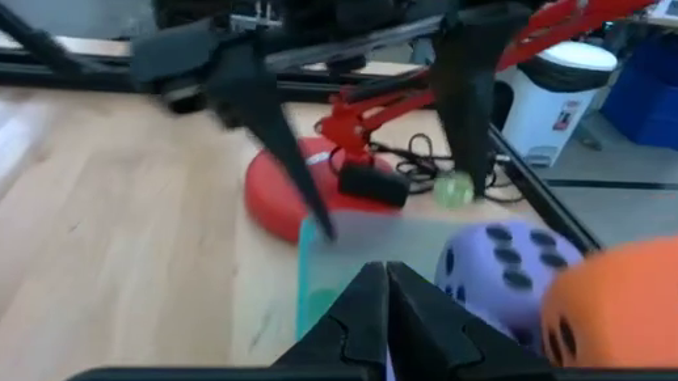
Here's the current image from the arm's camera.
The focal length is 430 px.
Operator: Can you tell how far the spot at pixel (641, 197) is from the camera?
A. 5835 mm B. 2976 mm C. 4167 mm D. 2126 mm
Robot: D. 2126 mm
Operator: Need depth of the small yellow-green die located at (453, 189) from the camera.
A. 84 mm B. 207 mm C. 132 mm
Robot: B. 207 mm
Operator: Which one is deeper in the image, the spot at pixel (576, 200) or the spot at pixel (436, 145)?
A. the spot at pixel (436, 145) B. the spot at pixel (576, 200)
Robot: B. the spot at pixel (576, 200)
